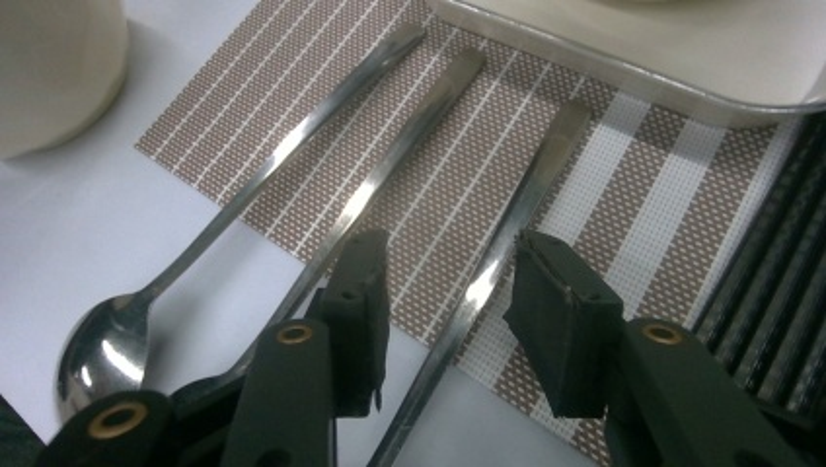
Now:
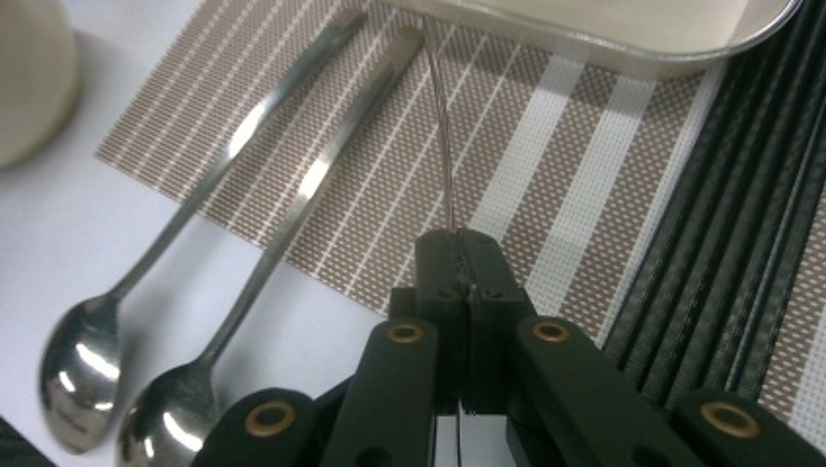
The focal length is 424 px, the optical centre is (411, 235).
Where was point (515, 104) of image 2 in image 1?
[576, 137]
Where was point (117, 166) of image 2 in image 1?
[157, 160]
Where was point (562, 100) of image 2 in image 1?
[625, 138]
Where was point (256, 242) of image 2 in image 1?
[294, 253]
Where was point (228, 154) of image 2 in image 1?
[273, 160]
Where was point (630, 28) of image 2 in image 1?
[701, 72]
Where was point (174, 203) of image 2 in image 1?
[212, 203]
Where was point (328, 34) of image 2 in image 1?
[384, 47]
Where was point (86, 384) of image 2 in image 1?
[108, 384]
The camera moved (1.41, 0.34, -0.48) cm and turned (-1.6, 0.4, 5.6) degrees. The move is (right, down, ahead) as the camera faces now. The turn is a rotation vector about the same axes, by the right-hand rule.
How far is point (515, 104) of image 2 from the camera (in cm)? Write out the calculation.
In image 1: (576, 137)
Lens distortion: small
Corrected for the turn = (576, 137) rotated by (1.6, -0.4, -5.6) degrees = (563, 109)
Shift in x = 563 - 515 = 48 px
Pixels from centre = 563 - 411 = 152 px
Depth = (focal length · move right - pixels from centre · move ahead) / shift = (424 · 1.41 - 152 · (-0.48)) / 48 = (597.84 - (-72.96)) / 48 = 670.8 / 48 = 14.0 cm
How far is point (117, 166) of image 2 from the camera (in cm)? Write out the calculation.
In image 1: (157, 160)
Lens distortion: small
Corrected for the turn = (157, 160) rotated by (1.6, -0.4, -5.6) degrees = (145, 173)
Shift in x = 145 - 117 = 28 px
Pixels from centre = 145 - 411 = -266 px
Depth = (focal length · move right - pixels from centre · move ahead) / shift = (424 · 1.41 - (-266) · (-0.48)) / 28 = (597.84 - 127.68) / 28 = 470.16 / 28 = 16.8 cm
